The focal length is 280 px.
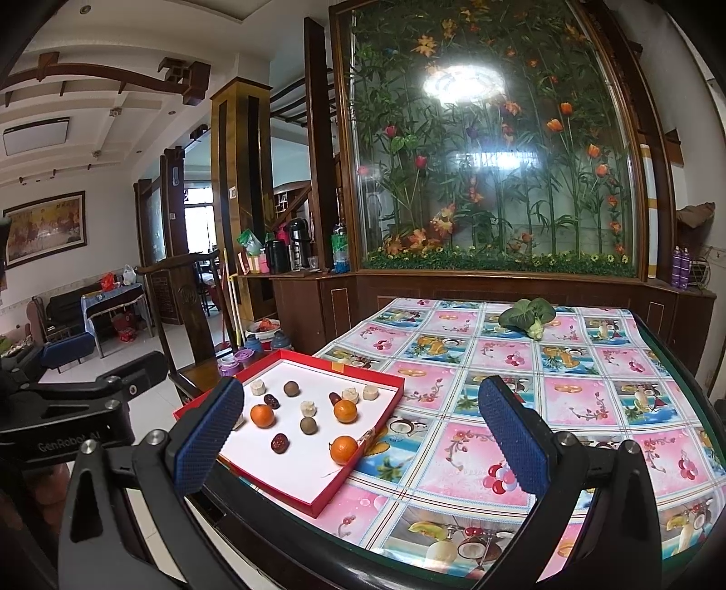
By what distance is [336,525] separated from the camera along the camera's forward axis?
7.68 inches

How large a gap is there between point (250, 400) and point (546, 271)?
142.0 centimetres

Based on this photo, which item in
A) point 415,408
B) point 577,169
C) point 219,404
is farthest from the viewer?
point 577,169

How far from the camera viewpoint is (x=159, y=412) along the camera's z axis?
4.619 ft

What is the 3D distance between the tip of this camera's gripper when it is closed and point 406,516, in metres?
0.184

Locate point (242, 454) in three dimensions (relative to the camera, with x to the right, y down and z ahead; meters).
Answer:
(-0.142, 0.188, 0.280)

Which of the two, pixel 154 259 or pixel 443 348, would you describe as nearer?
pixel 443 348

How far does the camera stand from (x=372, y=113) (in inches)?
56.16

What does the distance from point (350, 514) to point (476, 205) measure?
145.2cm

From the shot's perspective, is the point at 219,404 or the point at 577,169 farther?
the point at 577,169

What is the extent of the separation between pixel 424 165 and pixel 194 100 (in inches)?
74.36

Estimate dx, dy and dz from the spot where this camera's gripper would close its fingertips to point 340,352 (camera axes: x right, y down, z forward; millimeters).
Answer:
(-39, 71, 427)

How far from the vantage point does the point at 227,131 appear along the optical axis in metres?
1.820

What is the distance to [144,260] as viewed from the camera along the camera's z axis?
3.543 metres

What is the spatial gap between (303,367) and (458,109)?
1.501 m

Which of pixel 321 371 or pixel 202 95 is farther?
pixel 202 95

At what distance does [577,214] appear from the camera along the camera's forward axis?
3.536ft

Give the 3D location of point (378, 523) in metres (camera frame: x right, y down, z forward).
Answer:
(0.017, 0.205, 0.195)

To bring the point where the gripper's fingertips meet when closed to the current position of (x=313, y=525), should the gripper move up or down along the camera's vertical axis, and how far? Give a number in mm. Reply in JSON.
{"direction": "down", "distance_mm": 175}

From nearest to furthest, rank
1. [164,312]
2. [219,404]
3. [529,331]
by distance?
1. [219,404]
2. [529,331]
3. [164,312]

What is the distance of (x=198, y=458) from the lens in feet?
0.216

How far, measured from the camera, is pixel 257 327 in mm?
1989

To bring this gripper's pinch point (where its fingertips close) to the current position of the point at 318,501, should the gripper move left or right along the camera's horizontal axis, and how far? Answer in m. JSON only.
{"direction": "left", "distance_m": 0.039}

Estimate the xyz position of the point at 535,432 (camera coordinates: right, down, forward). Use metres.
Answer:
(0.054, 0.041, 0.066)

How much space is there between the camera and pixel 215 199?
2.057 m

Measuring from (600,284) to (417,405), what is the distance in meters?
1.280

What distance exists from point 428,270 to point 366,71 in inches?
53.06
